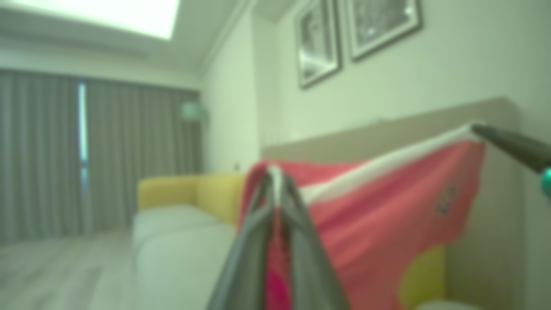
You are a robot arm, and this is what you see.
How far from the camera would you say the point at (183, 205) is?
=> roughly 2.18 m
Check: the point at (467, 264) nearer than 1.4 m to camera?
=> yes
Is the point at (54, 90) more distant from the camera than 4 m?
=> no
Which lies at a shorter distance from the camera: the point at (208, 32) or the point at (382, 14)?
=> the point at (382, 14)
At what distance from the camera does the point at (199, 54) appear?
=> roughly 2.87 m
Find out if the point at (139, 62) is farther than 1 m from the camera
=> yes
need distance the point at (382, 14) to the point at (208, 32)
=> roughly 2.04 m
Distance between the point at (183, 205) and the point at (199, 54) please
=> roughly 2.07 m
